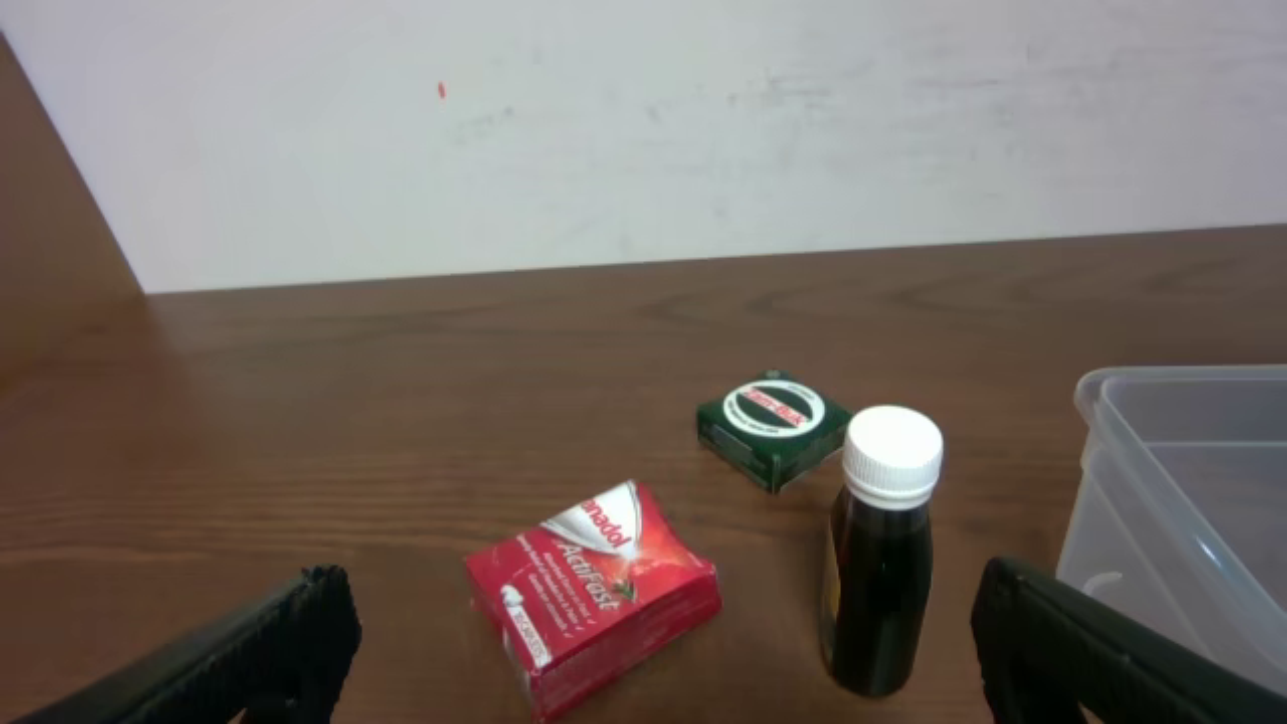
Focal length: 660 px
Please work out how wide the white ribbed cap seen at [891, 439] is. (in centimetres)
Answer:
3 cm
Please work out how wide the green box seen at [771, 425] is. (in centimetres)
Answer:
6 cm
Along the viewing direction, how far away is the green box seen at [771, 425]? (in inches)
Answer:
14 in
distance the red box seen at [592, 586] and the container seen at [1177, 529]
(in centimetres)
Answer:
20 cm
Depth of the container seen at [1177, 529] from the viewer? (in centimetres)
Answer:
21 cm
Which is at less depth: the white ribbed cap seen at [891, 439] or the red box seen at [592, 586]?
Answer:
the white ribbed cap
